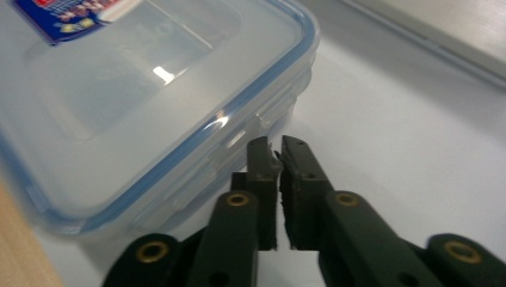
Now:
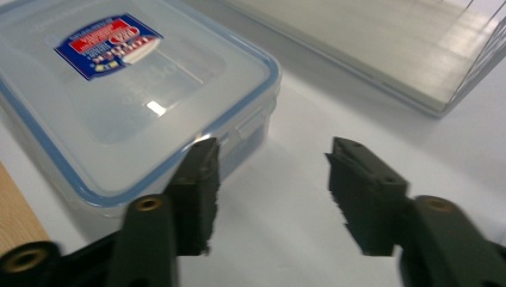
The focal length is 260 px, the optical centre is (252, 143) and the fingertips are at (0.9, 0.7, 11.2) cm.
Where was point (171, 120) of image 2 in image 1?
[168, 101]
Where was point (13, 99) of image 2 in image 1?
out of view
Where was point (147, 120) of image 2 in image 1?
[135, 101]
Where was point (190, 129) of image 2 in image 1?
[195, 115]
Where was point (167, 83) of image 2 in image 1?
[162, 49]
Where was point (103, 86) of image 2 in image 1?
[73, 55]
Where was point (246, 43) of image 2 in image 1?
out of view
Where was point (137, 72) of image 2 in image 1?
[120, 33]
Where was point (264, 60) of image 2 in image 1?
[294, 15]
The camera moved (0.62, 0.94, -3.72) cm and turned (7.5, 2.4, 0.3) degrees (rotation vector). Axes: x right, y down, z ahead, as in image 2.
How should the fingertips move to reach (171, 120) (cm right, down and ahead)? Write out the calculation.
Match in image 1: (168, 101)
Lens distortion: small
Without the rotation = (168, 101) rotated by (-7.5, -2.4, -0.3) degrees = (157, 136)
Parallax in y = 136 - 120 = 16 px
Pixels from centre = 136 - 143 = -7 px
Depth = (focal length · move down - pixels from centre · move ahead) / parallax = (260 · 0.94 - (-7) · (-3.72)) / 16 = (244.4 - 26.04) / 16 = 218.36 / 16 = 13.6 cm
Right of the camera = (x - centre x) · depth / focal length = (171 - 252) · 13.6 / 260 = -4.2 cm
Down from the camera = (y - centre y) · depth / focal length = (120 - 143) · 13.6 / 260 = -1.2 cm
From the fingertips = (right, down, depth) - fingertips = (-4.2, -1.2, 13.6) - (0.9, 0.7, 11.2) = (-5.1, -1.9, 2.4) cm
Would the fingertips close on that exact spot? no
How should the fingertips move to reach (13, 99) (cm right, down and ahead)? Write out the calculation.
Match in image 1: out of view, so can't triangulate
Estimated depth ≈ 13.5 cm
Right of the camera = (x - centre x) · depth / focal length = (13 - 252) · 13.5 / 260 = -12.4 cm
Down from the camera = (y - centre y) · depth / focal length = (99 - 143) · 13.5 / 260 = -2.3 cm
From the fingertips = (right, down, depth) - fingertips = (-12.4, -2.3, 13.5) - (0.9, 0.7, 11.2) = (-13.3, -3.0, 2.3) cm
Would the fingertips close on that exact spot? no
